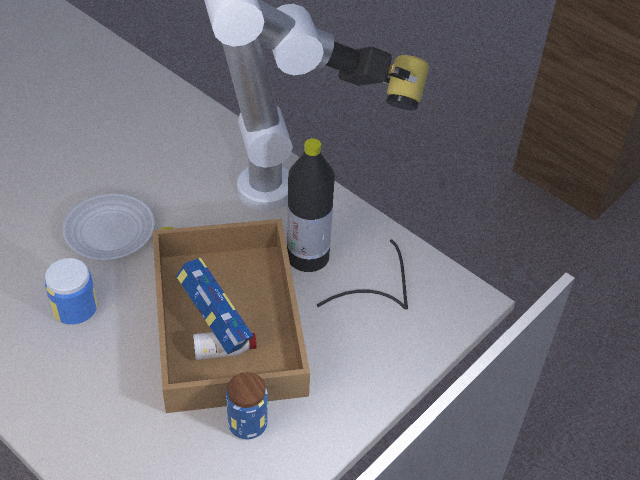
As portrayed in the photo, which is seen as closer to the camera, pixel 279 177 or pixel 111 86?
pixel 279 177

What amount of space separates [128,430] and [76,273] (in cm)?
31.4

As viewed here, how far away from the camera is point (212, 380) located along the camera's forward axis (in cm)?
169.9

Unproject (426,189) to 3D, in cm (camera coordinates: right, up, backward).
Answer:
(37.2, 17.6, -338.2)

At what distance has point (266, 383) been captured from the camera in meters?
1.719

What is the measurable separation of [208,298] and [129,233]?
13.66 inches

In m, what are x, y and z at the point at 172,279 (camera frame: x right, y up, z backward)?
(-0.296, -0.079, -1.942)

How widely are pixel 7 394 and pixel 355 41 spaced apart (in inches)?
100.26

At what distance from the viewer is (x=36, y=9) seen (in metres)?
2.544

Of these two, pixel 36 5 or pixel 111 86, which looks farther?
pixel 36 5

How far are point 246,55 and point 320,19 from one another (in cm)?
231.9

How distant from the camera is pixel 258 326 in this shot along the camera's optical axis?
187.2cm

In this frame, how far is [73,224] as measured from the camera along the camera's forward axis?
2018 millimetres

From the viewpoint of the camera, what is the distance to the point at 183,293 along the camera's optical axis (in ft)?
6.297

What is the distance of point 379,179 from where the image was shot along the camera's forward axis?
340.7 cm

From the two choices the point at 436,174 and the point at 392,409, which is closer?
the point at 392,409

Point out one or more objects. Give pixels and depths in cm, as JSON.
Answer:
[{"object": "box", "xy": [214, 305], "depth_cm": 175.3}]

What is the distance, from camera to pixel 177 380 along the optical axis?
178.2 cm
